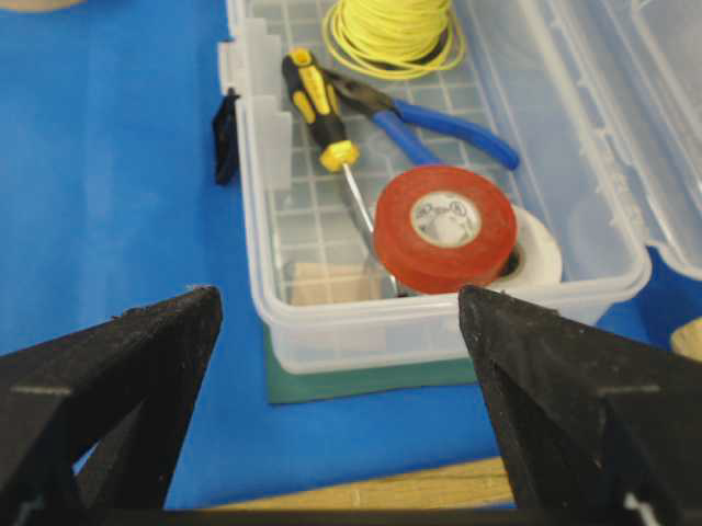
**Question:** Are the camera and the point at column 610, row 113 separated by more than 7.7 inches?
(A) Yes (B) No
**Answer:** (A)

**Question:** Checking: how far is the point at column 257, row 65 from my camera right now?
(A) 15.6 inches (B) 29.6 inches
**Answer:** (A)

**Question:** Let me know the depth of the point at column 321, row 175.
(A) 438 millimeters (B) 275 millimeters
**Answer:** (A)

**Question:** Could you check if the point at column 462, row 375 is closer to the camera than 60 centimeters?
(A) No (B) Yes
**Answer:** (B)

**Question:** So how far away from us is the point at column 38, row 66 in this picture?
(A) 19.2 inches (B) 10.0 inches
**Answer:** (A)

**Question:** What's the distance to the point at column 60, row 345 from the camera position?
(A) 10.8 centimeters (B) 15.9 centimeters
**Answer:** (A)

